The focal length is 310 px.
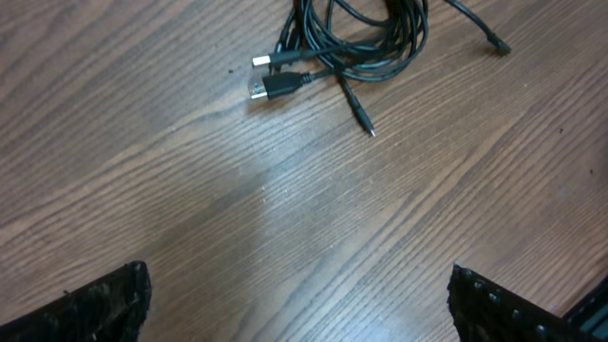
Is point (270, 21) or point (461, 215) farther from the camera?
point (461, 215)

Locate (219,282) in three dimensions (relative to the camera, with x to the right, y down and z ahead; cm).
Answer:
(-7.2, 9.4, 25.9)

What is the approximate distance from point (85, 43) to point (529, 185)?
430 millimetres

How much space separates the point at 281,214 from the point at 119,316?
0.191 metres

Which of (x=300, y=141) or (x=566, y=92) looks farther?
(x=566, y=92)

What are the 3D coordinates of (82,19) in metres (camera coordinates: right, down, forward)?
(-0.176, -0.120, 0.241)

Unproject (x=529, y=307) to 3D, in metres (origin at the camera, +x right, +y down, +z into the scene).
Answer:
(0.050, 0.030, 0.068)

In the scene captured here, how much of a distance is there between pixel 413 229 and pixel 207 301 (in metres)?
0.196

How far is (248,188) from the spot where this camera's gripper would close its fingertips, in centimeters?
17.6

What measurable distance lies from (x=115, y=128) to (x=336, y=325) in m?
0.252

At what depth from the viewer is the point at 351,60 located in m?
0.279

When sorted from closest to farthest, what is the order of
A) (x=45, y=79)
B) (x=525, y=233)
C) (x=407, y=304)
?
(x=45, y=79)
(x=407, y=304)
(x=525, y=233)

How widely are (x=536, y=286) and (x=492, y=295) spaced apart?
0.324 metres

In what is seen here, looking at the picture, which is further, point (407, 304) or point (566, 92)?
point (566, 92)

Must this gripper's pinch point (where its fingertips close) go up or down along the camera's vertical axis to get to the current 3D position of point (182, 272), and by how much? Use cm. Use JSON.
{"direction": "down", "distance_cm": 4.9}

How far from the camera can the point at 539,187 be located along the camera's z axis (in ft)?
1.048

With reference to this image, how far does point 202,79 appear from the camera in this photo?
0.846ft

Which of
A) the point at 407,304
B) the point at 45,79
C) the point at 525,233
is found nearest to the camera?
the point at 45,79

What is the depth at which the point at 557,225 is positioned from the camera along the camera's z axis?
324 millimetres

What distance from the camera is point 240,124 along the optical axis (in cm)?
26.3

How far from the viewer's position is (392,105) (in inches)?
11.40

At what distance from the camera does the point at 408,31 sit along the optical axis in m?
0.266

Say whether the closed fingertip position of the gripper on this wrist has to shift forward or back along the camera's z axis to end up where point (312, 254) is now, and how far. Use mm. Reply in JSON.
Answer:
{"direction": "forward", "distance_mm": 179}

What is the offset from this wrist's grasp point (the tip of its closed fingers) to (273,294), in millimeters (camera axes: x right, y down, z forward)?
(-27, 73, 172)

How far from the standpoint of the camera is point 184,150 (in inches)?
10.03

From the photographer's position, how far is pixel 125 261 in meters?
0.245

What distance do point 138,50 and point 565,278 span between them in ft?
1.544
